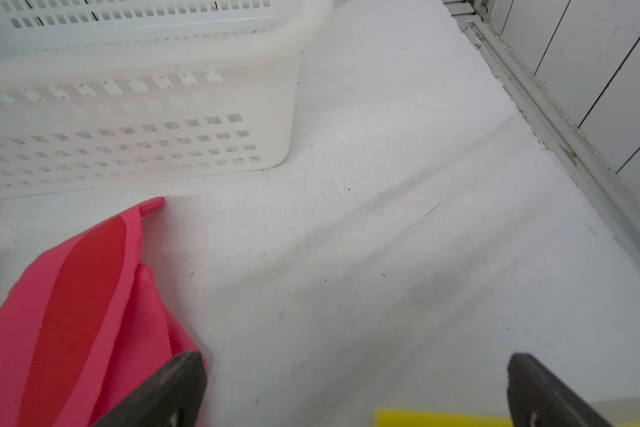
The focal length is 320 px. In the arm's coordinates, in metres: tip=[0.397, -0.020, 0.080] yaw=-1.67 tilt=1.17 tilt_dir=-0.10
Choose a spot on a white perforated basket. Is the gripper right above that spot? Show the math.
White perforated basket: at (112, 31)
Where the gripper would land: (358, 408)
Offset right in the image ≈ -0.263 m
Offset up in the image ≈ 0.313 m
Image right, in the arm's axes = (cos(yaw), sin(yaw)) = (cos(-1.67), sin(-1.67)) = (-0.099, -0.995)
Image up, in the arm's axes = (-sin(yaw), cos(yaw)) = (0.995, -0.099)
Move = offset right * image right + offset up * image up = -0.263 * (-0.099, -0.995) + 0.313 * (0.995, -0.099) = (0.337, 0.231) m
Target = tip + move = (0.397, -0.020) + (0.337, 0.231) = (0.734, 0.211) m
Length of the move = sqrt(0.337^2 + 0.231^2) = 0.409 m
Lined up (within 0.02 m)? 0.409 >= 0.02, so no
